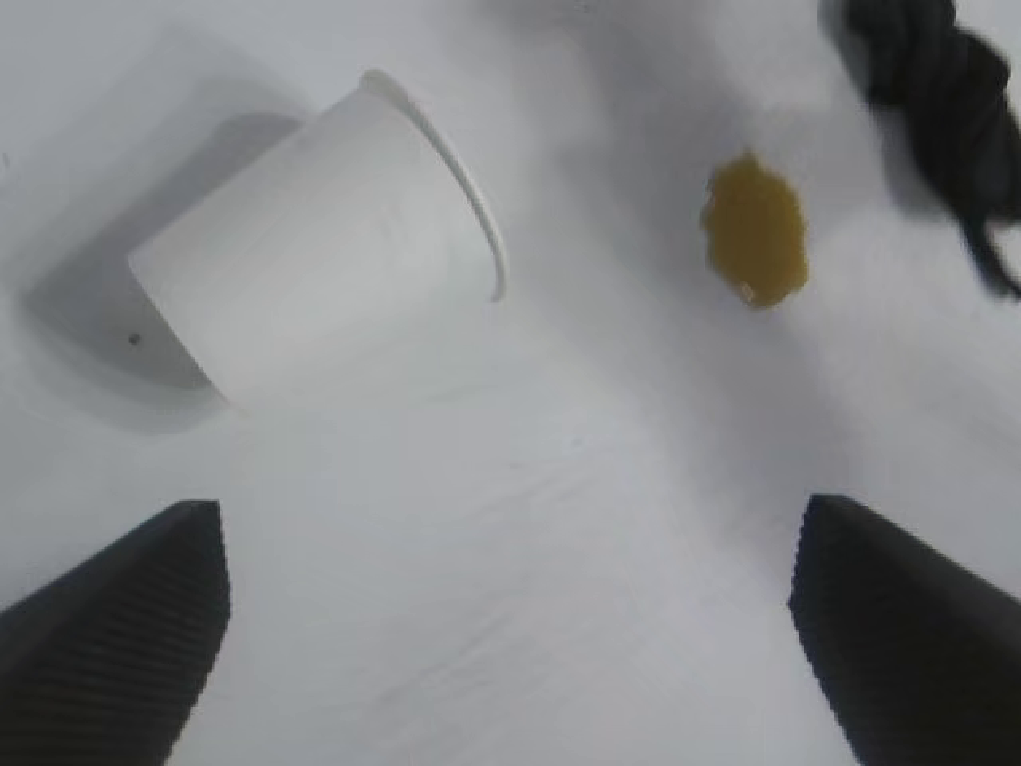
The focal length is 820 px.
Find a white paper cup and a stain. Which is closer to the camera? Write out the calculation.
White paper cup: pixel (319, 241), depth ~ 18.1 cm
Stain: pixel (756, 229), depth ~ 28.9 cm
Comparison: 18.1 < 28.9
Answer: white paper cup
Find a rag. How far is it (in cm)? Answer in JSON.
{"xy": [940, 80], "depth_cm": 29.3}
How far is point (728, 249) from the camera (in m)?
0.29
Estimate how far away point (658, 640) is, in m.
0.27
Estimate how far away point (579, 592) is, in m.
0.26
